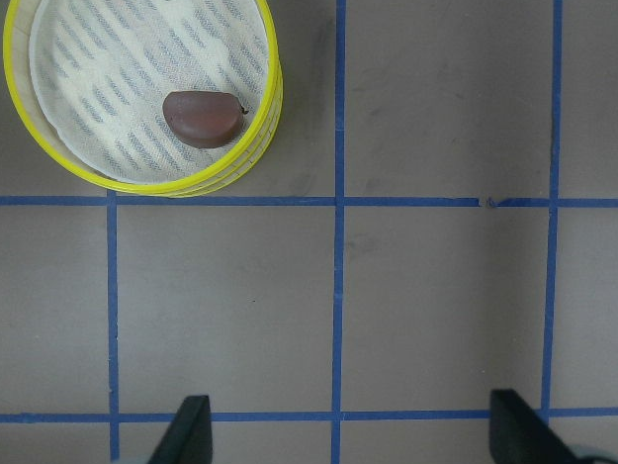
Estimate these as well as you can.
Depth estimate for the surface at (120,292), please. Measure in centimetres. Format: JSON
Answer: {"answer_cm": 49.7}
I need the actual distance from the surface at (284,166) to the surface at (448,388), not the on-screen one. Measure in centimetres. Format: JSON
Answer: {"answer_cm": 30.8}
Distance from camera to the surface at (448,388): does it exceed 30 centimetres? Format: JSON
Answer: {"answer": true}
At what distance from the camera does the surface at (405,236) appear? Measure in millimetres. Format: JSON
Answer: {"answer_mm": 499}
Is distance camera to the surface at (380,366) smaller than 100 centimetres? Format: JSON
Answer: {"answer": true}
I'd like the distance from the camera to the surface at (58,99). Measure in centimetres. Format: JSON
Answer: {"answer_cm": 39.5}
